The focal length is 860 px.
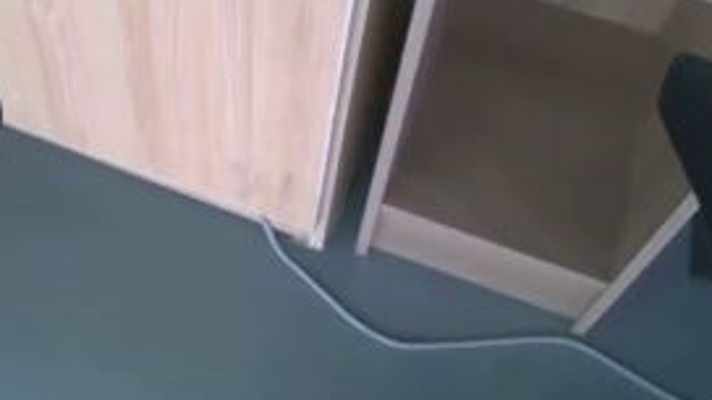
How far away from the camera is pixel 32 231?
1006 millimetres

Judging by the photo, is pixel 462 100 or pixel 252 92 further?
pixel 462 100

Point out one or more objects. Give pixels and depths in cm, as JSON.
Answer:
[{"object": "grey floor", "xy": [192, 398], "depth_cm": 94.0}]

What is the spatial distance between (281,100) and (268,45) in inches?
2.81

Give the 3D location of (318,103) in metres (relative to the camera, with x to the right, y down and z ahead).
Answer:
(-0.037, -0.086, 0.775)

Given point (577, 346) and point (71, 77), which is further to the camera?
point (577, 346)

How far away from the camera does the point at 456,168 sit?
998 millimetres

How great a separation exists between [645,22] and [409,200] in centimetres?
39.4

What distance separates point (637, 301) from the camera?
1.101 meters

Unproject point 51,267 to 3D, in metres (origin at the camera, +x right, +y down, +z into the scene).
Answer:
(-0.361, 0.083, 0.987)

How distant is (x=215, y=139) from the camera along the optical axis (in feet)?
2.842

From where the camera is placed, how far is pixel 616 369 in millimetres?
1048

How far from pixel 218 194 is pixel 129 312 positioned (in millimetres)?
172

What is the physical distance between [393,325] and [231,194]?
0.245 m

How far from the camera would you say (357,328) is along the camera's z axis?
3.323 ft

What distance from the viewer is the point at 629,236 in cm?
93.5

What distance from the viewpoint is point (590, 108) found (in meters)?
1.067

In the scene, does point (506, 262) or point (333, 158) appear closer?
point (333, 158)
